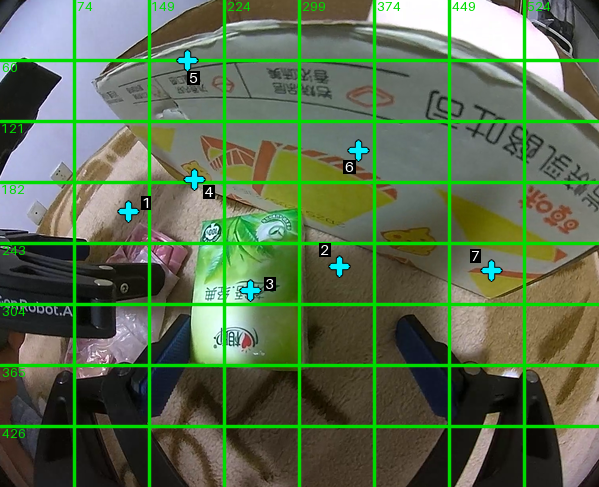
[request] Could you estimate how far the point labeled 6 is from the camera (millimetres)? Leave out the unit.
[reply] 65
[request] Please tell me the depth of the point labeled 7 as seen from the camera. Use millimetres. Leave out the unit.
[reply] 81
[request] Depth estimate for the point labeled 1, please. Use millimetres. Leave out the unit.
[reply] 181
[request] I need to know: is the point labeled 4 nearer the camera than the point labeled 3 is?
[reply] no
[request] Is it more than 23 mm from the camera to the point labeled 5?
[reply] yes
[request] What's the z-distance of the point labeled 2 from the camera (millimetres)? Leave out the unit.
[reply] 130
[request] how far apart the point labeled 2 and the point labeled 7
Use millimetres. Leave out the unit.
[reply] 78
